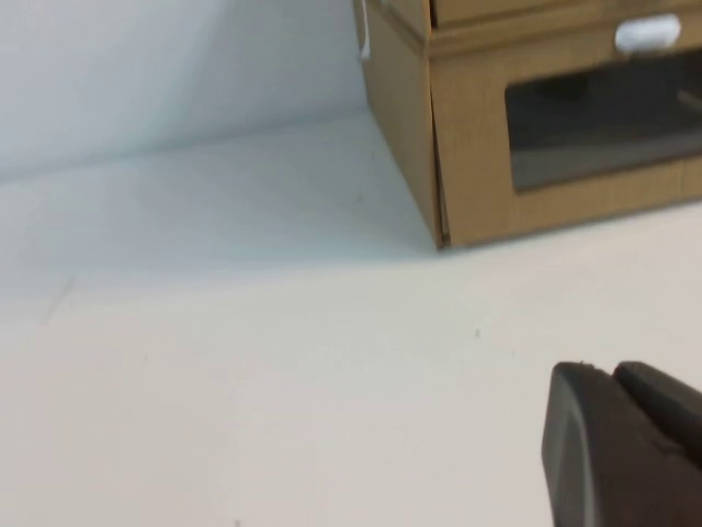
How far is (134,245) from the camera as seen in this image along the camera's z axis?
0.483 meters

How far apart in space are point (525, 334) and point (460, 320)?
0.115ft

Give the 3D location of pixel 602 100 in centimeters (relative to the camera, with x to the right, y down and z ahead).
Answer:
(15.0, -10.0, 38.8)

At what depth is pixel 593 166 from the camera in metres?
0.404

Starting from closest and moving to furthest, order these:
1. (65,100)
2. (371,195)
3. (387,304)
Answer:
(387,304) < (371,195) < (65,100)

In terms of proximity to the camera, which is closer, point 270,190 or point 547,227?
point 547,227

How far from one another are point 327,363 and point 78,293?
7.64 inches

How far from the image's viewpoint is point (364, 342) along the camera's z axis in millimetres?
349

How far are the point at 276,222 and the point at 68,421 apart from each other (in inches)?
8.06

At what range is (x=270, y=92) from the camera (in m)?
0.650

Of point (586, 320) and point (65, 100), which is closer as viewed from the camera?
point (586, 320)

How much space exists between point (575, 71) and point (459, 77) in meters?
0.068

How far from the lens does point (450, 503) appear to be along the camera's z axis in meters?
0.261

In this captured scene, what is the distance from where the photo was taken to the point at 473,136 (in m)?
0.381

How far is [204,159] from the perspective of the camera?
610 mm

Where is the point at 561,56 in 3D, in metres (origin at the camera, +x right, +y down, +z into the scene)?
(0.120, -0.119, 0.370)

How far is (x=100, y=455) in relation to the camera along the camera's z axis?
311 mm

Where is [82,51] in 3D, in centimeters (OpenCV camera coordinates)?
(-23.5, -19.9, 60.4)

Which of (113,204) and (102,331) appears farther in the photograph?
(113,204)

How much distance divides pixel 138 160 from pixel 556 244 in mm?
406

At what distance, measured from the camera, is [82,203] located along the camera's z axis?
0.561 metres

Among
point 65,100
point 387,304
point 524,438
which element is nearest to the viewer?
point 524,438

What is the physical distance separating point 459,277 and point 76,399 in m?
0.219
